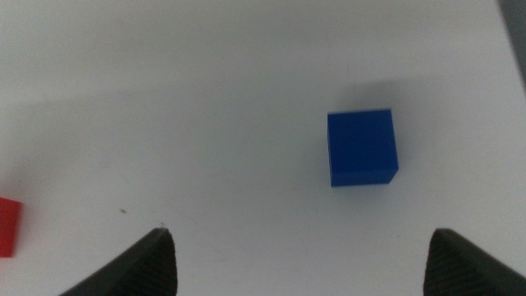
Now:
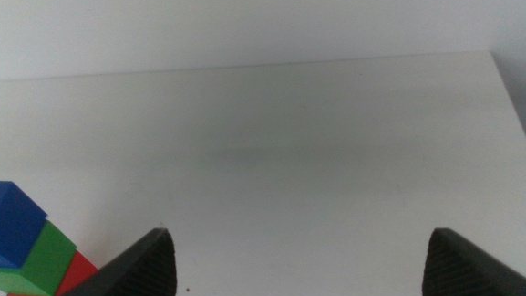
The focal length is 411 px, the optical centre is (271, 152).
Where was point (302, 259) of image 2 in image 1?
[246, 160]
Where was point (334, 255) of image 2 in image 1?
[280, 151]
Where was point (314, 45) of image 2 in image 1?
out of view
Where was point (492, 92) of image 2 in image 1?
out of view
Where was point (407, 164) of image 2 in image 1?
[359, 30]
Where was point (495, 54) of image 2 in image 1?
out of view
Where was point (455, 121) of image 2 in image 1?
out of view
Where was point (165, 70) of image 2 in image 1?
out of view
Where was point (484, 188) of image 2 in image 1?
[446, 50]
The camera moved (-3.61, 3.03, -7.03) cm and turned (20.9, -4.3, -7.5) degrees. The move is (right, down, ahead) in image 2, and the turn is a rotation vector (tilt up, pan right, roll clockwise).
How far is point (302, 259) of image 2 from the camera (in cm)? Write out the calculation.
Match in image 1: (246, 160)
Lens distortion: small
Without the rotation = (246, 160) rotated by (-20.9, 4.3, 7.5) degrees = (265, 316)
Disparity in y = 316 - 259 = 57 px
Pixels from centre = 316 - 152 = 164 px
Depth = (focal length · move down - pixels from centre · move ahead) / disparity = (411 · 3.03 - 164 · (-7.03)) / 57 = (1245.33 - (-1152.92)) / 57 = 2398.25 / 57 = 42.1 cm
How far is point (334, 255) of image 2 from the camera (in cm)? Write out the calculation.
Match in image 1: (280, 151)
Lens distortion: small
Without the rotation = (280, 151) rotated by (-20.9, 4.3, 7.5) degrees = (303, 311)
Disparity in y = 311 - 255 = 56 px
Pixels from centre = 311 - 152 = 159 px
Depth = (focal length · move down - pixels from centre · move ahead) / disparity = (411 · 3.03 - 159 · (-7.03)) / 56 = (1245.33 - (-1117.77)) / 56 = 2363.1 / 56 = 42.2 cm
